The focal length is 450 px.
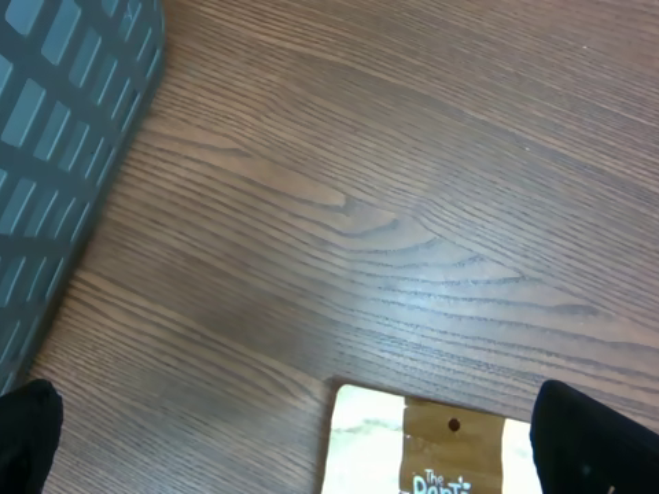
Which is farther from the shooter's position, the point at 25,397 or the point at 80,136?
the point at 80,136

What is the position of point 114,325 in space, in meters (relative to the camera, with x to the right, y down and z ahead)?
(-0.148, 0.055, 0.295)

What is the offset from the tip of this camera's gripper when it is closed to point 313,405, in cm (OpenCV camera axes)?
(-0.2, 7.3, 20.6)

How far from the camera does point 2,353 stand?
0.24m

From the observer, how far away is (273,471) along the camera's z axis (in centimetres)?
29.5

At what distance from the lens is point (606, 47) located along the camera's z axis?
0.34 metres

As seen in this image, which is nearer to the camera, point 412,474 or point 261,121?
point 412,474

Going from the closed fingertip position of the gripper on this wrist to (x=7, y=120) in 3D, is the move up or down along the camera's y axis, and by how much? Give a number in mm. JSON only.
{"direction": "up", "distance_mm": 88}

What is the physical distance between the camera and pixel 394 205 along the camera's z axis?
0.32 m

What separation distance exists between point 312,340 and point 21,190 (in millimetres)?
194

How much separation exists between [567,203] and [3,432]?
0.34 meters

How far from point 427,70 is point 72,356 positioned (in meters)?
0.32

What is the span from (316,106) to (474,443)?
252mm

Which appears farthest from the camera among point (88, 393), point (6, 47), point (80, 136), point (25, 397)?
point (88, 393)

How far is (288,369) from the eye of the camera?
0.30 metres

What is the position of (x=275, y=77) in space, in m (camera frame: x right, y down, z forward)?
(-0.040, -0.122, 0.319)

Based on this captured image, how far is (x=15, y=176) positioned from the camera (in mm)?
195

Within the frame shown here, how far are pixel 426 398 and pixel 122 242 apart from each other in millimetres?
235

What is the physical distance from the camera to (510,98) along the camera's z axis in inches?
12.98

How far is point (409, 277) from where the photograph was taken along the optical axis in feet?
1.03

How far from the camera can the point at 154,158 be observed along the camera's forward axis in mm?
307

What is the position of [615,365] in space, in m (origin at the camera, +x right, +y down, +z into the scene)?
(0.193, 0.081, 0.318)

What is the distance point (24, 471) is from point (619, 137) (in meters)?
0.38

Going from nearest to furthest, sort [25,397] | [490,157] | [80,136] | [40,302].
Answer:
[25,397] → [80,136] → [40,302] → [490,157]

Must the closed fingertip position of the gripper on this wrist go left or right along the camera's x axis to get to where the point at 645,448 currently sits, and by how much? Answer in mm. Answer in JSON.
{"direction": "right", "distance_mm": 58}

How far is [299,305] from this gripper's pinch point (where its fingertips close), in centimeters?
21.1
